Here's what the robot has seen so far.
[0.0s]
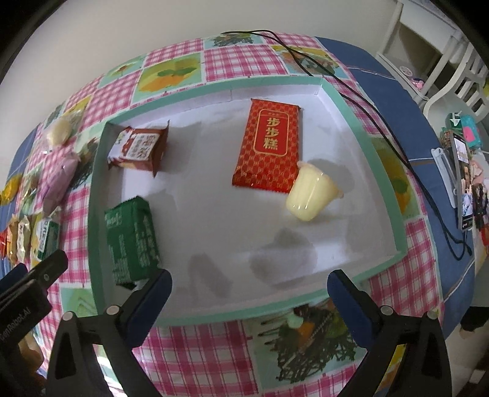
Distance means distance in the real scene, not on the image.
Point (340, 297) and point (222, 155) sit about 6.3 in from each other.
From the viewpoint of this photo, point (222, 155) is 7.2 in away.
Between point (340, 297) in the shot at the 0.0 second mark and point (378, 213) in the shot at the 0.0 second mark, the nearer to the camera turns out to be point (340, 297) in the shot at the 0.0 second mark.
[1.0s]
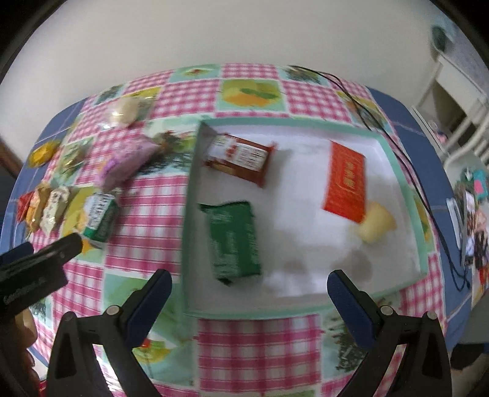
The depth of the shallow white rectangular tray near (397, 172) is 8.5 in.
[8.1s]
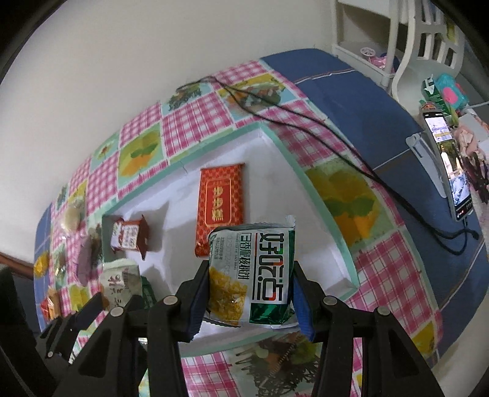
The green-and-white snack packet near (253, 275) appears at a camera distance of 4.0 in.
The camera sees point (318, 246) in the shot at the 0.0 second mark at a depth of 6.2 in.
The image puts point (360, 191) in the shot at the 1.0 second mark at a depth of 8.2 in.
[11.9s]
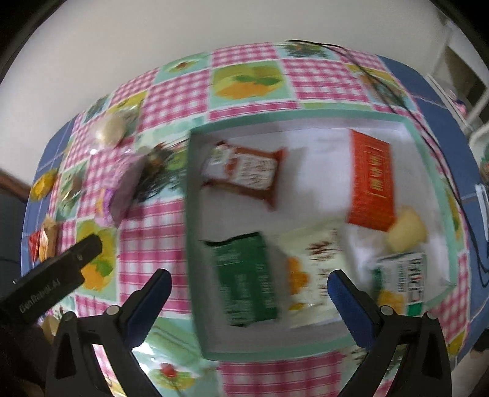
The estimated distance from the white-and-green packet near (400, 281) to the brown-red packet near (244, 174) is 6.9 in.
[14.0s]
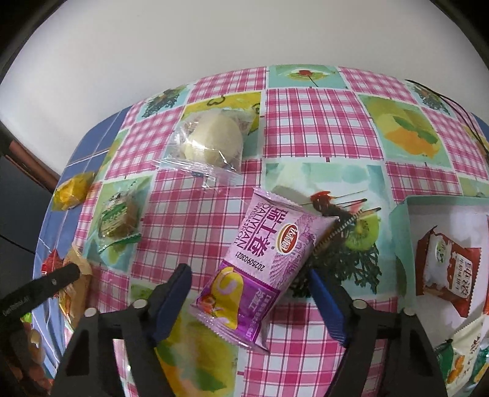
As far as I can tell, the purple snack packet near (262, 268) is 3.9 in from the camera.
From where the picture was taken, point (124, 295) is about 5.9 in away.
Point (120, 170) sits 8.9 in from the camera.
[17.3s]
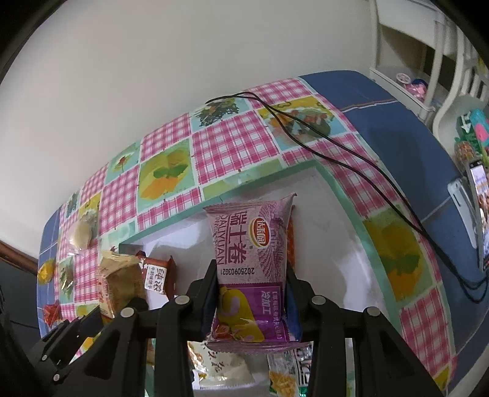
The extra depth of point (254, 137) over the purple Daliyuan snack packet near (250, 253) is 6.9 in.
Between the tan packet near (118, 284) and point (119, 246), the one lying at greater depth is point (119, 246).
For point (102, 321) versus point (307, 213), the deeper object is point (307, 213).
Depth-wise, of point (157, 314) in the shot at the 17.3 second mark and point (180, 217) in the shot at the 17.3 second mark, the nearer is point (157, 314) in the shot at the 17.3 second mark.
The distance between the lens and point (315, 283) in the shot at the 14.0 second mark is 3.8 in.
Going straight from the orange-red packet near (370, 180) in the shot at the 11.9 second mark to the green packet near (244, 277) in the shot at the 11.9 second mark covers 6.2 in.
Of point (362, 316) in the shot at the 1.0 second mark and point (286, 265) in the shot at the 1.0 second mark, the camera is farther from point (286, 265) in the shot at the 1.0 second mark.
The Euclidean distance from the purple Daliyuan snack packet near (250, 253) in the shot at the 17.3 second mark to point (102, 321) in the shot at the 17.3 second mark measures 5.9 in.
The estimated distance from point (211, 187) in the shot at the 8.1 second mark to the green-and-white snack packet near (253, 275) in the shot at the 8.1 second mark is 6.0 in.
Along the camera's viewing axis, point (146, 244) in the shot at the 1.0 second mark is 7.5 in out.
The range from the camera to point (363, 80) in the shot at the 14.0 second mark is 7.6 in.
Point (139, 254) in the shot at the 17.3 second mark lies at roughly 8.6 in from the camera.
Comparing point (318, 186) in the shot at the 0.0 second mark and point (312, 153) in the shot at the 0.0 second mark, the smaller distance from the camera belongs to point (318, 186) in the shot at the 0.0 second mark.
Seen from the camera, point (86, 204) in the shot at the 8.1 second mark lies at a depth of 12.4 in.
